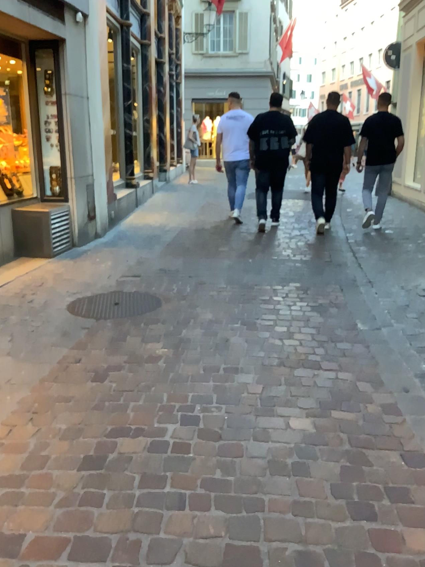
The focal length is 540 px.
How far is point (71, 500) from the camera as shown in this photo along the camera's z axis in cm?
188

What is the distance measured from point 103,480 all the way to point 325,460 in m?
0.85

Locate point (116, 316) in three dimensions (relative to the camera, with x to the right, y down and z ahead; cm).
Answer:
(-67, 23, 377)

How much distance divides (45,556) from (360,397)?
1.60 metres

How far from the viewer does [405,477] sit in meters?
2.04

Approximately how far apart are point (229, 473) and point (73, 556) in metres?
0.63

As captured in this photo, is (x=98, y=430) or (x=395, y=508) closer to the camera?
(x=395, y=508)

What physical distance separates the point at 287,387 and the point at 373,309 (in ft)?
4.91

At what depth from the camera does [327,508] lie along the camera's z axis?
186cm

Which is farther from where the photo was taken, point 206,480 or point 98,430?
point 98,430

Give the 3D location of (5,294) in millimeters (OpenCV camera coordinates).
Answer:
(-1654, 86, 4337)

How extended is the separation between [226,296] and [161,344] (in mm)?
1099

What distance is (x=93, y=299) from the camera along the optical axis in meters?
4.19

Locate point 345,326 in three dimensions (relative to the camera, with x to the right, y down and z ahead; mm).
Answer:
(879, 288, 3567)

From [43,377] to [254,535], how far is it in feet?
5.17

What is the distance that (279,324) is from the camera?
359 centimetres

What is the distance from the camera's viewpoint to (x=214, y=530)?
174 cm

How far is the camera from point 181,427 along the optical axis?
235 centimetres

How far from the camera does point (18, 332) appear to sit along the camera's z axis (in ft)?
11.5

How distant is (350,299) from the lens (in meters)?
4.19
